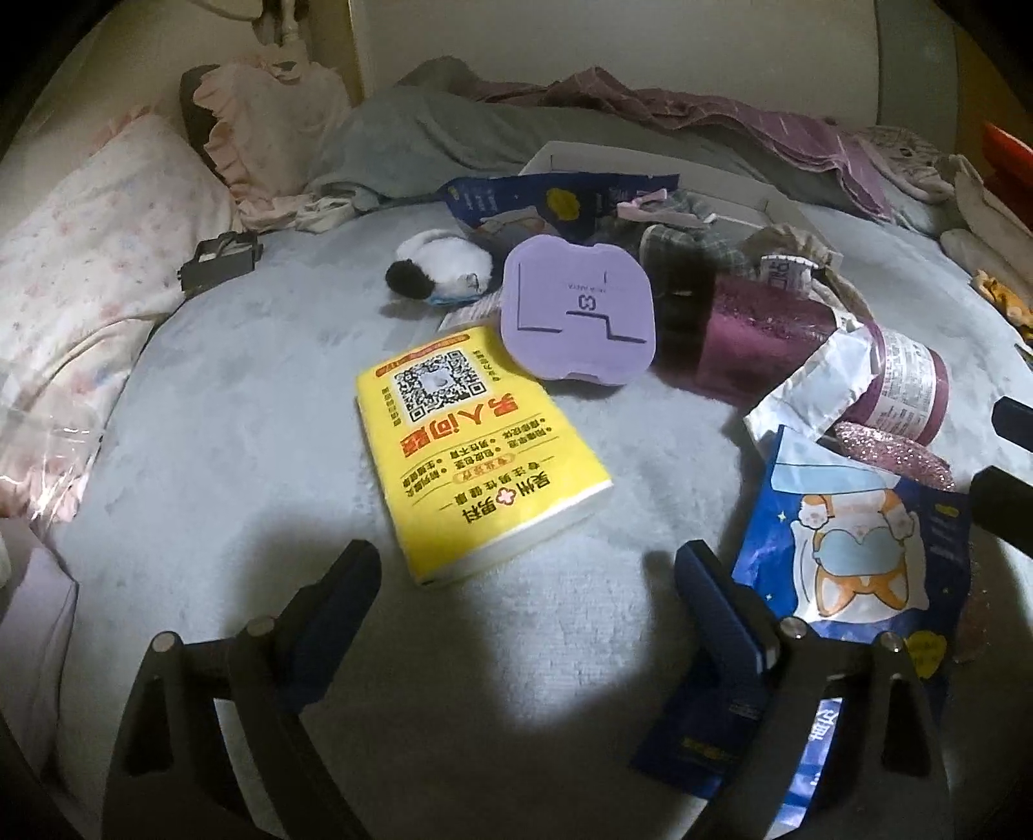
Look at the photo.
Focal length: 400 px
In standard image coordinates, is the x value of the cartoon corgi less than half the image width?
no
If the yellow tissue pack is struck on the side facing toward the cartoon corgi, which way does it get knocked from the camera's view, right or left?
left
